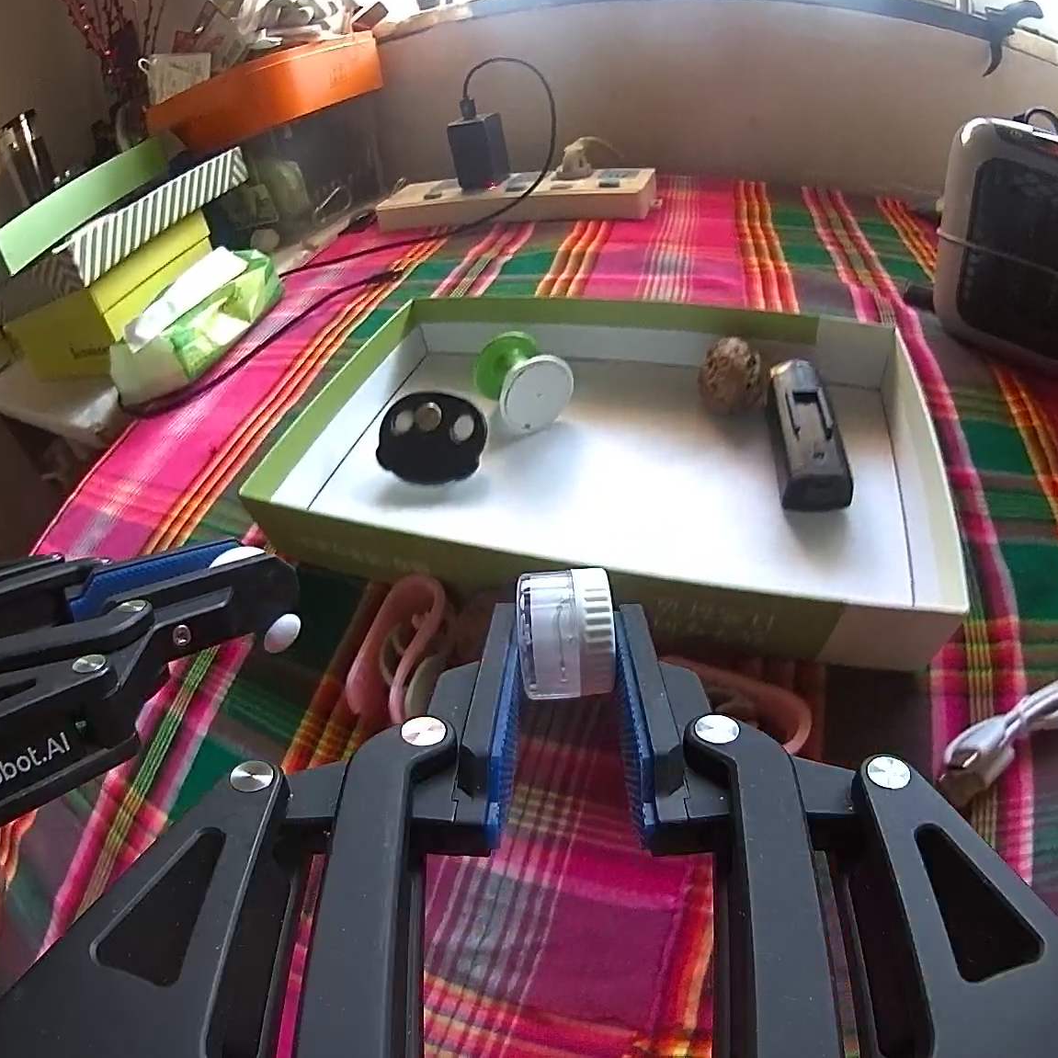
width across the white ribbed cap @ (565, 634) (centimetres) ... 2
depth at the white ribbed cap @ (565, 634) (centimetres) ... 11
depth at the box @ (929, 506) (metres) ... 0.16
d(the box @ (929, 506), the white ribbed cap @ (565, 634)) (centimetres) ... 13
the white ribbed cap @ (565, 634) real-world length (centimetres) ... 3
